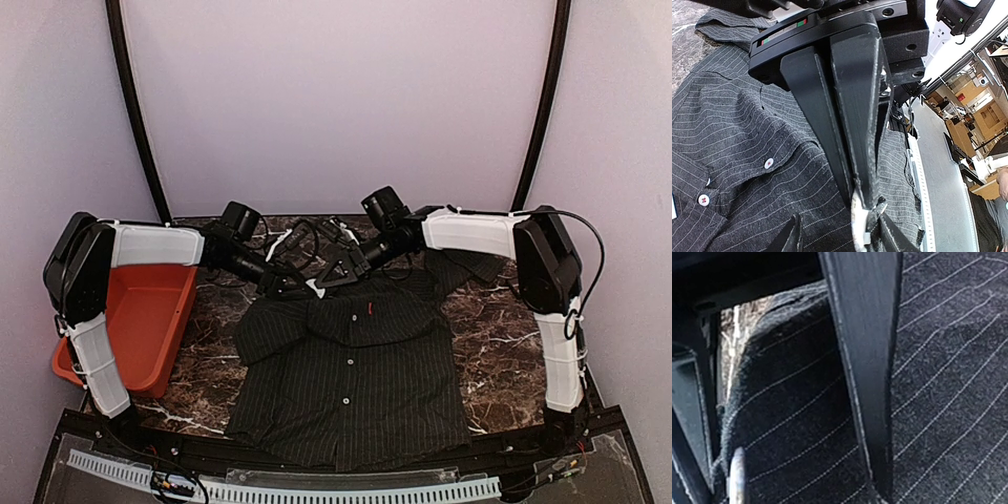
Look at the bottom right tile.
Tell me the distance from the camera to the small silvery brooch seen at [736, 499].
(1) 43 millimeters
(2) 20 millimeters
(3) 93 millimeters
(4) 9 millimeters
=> 3
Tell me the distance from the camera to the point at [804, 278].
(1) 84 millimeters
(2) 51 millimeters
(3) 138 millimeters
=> 3
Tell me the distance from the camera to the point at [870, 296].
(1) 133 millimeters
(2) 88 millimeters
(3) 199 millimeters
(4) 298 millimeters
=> 2
